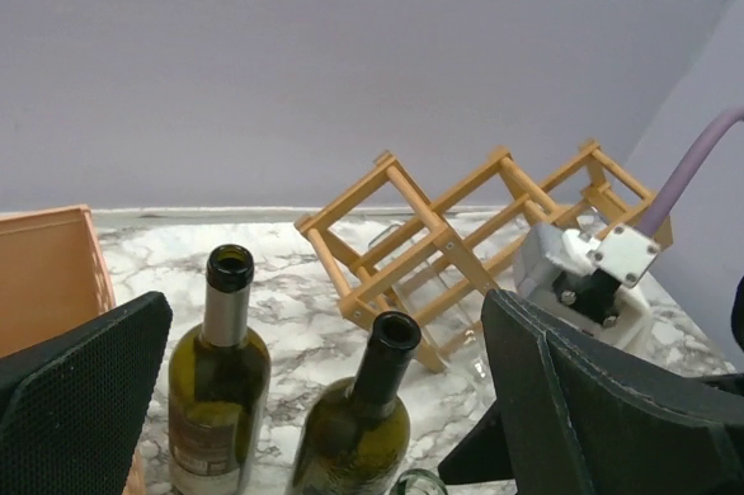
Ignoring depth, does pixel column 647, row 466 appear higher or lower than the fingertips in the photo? lower
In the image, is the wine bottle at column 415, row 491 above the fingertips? no
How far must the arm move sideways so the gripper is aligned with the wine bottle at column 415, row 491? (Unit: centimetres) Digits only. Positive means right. +4.0
